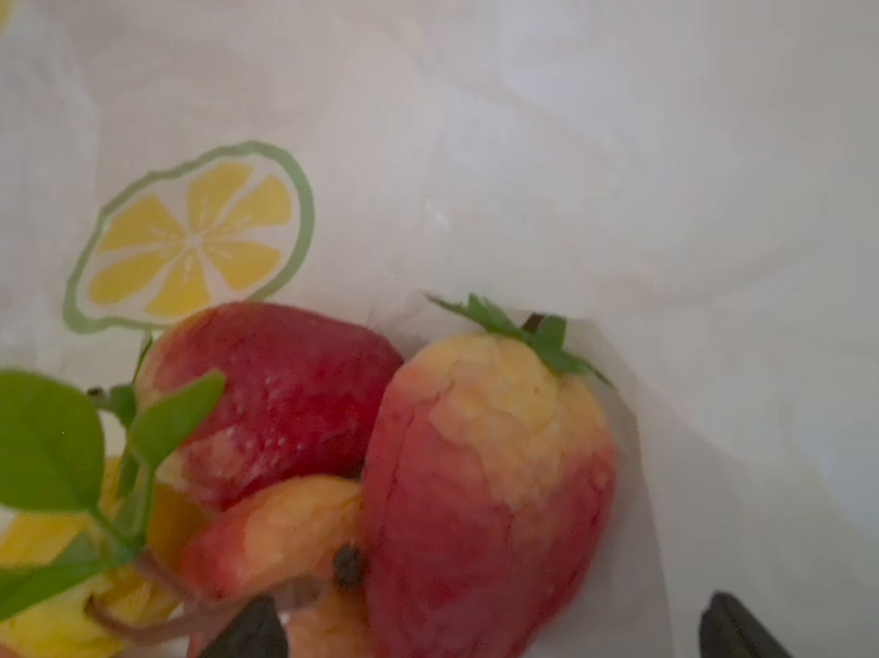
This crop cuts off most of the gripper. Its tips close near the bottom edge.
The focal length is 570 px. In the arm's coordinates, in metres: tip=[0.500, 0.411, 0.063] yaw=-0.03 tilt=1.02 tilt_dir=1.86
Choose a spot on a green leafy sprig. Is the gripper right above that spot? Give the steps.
Green leafy sprig: at (36, 440)
Spot straight below the gripper: (525, 626)
Gap right in the picture ≈ -0.078 m
Gap up in the picture ≈ 0.030 m
Picture right, in the arm's axes = (cos(yaw), sin(yaw)) = (cos(-0.03), sin(-0.03)) = (1.000, -0.030)
Picture up, in the arm's axes = (-sin(yaw), cos(yaw)) = (0.030, 1.000)
Move = gap right × picture right + gap up × picture up = -0.078 × (1.000, -0.030) + 0.030 × (0.030, 1.000) = (-0.077, 0.032) m
Goal = tip + move = (0.500, 0.411) + (-0.077, 0.032) = (0.423, 0.443) m
Distance to move = √((-0.077)² + 0.032²) = 0.083 m
Lined up (within 0.02 m)? 0.083 ≥ 0.02, so no
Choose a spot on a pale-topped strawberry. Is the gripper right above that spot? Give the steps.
Pale-topped strawberry: at (487, 511)
Spot straight below the gripper: (525, 626)
Gap right in the picture ≈ -0.001 m
Gap up in the picture ≈ 0.017 m
Picture right, in the arm's axes = (cos(yaw), sin(yaw)) = (cos(-0.03), sin(-0.03)) = (1.000, -0.030)
Picture up, in the arm's axes = (-sin(yaw), cos(yaw)) = (0.030, 1.000)
Move = gap right × picture right + gap up × picture up = -0.001 × (1.000, -0.030) + 0.017 × (0.030, 1.000) = (0.000, 0.017) m
Goal = tip + move = (0.500, 0.411) + (0.000, 0.017) = (0.500, 0.428) m
Distance to move = √(0.000² + 0.017²) = 0.017 m
Lined up (within 0.02 m)? 0.017 < 0.02, so yes
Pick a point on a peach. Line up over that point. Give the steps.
Peach: at (276, 538)
Spot straight below the gripper: (525, 626)
Gap right in the picture ≈ -0.052 m
Gap up in the picture ≈ 0.015 m
Picture right, in the arm's axes = (cos(yaw), sin(yaw)) = (cos(-0.03), sin(-0.03)) = (1.000, -0.030)
Picture up, in the arm's axes = (-sin(yaw), cos(yaw)) = (0.030, 1.000)
Move = gap right × picture right + gap up × picture up = -0.052 × (1.000, -0.030) + 0.015 × (0.030, 1.000) = (-0.052, 0.017) m
Goal = tip + move = (0.500, 0.411) + (-0.052, 0.017) = (0.448, 0.428) m
Distance to move = √((-0.052)² + 0.017²) = 0.055 m
Lined up to begin with (within 0.02 m)? 0.055 ≥ 0.02, so no
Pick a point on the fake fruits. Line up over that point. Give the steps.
Fake fruits: at (293, 413)
Spot straight below the gripper: (525, 626)
Gap right in the picture ≈ -0.055 m
Gap up in the picture ≈ 0.042 m
Picture right, in the arm's axes = (cos(yaw), sin(yaw)) = (cos(-0.03), sin(-0.03)) = (1.000, -0.030)
Picture up, in the arm's axes = (-sin(yaw), cos(yaw)) = (0.030, 1.000)
Move = gap right × picture right + gap up × picture up = -0.055 × (1.000, -0.030) + 0.042 × (0.030, 1.000) = (-0.054, 0.044) m
Goal = tip + move = (0.500, 0.411) + (-0.054, 0.044) = (0.446, 0.455) m
Distance to move = √((-0.054)² + 0.044²) = 0.070 m
Lined up to begin with (within 0.02 m)? 0.070 ≥ 0.02, so no
